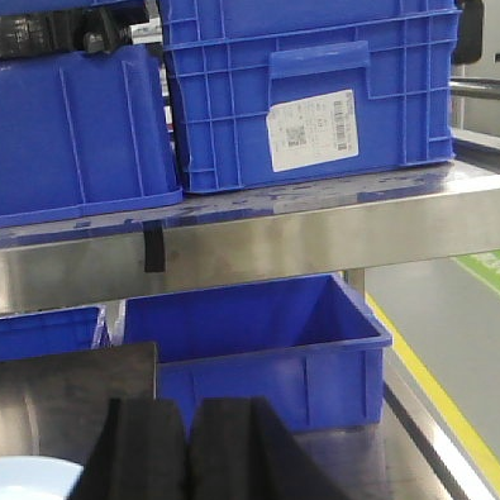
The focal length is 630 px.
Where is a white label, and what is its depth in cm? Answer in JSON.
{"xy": [310, 124], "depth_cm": 70.7}
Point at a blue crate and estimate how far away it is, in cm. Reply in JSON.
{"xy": [222, 117], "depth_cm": 69.7}
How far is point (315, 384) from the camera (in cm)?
108.4
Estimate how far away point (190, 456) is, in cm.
9.9
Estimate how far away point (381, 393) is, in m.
1.11
